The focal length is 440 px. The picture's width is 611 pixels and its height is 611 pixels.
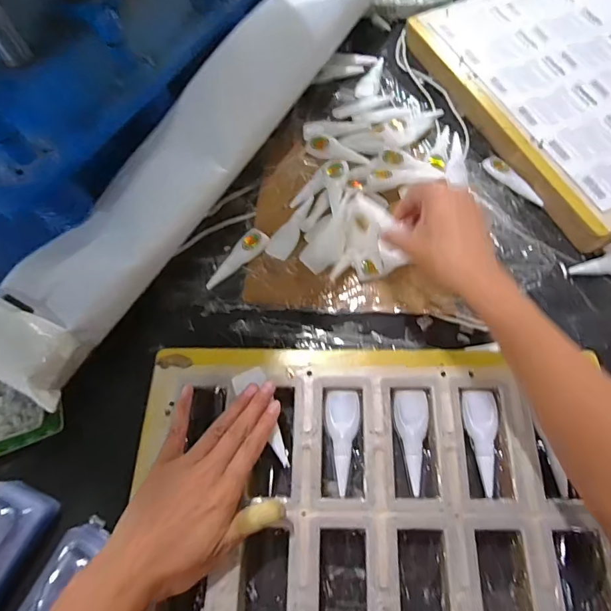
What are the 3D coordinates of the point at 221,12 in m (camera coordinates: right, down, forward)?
(-0.090, -0.319, 0.475)

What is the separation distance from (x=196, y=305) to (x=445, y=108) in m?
0.422

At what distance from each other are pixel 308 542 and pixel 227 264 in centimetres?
28.6

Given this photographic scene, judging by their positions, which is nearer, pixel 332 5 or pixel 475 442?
pixel 475 442

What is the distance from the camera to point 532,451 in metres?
0.377

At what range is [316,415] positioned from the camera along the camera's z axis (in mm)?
405

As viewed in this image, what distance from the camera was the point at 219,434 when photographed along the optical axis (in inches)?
14.63

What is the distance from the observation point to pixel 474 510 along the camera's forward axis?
0.364 meters

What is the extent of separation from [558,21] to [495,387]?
55.1cm

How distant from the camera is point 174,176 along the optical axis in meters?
0.463

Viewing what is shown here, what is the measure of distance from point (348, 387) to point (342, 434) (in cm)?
4.1

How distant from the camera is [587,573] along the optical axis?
0.340 m

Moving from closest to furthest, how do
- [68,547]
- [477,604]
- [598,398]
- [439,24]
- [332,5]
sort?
[598,398], [477,604], [68,547], [332,5], [439,24]

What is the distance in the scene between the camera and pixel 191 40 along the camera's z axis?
1.517ft

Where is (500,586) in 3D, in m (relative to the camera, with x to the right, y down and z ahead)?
(0.154, 0.218, 0.348)

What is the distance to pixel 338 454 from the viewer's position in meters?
0.393

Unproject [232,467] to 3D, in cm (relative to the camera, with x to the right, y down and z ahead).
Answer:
(-5.6, 12.6, 36.0)

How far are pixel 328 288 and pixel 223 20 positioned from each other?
31.3 centimetres

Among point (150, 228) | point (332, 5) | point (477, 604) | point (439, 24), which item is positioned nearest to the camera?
point (477, 604)

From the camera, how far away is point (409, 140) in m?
0.536

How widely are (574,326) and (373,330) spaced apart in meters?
0.216

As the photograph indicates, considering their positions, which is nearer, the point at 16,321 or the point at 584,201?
the point at 16,321

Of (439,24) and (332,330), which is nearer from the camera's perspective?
(332,330)
